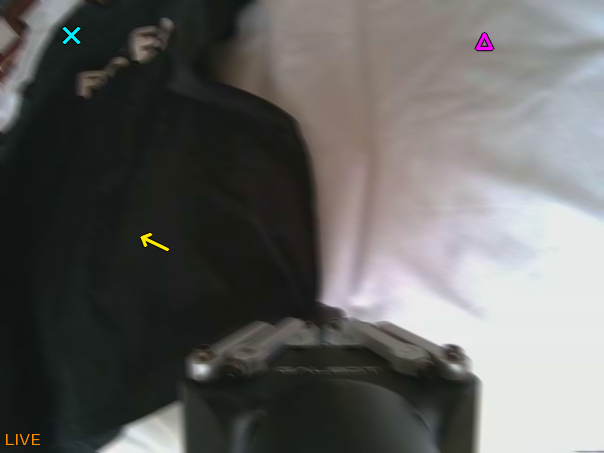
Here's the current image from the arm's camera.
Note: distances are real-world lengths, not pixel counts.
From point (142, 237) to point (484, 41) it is 31 centimeters.
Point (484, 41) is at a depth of 23 centimeters.
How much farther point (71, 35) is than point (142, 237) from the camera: 24 centimeters.
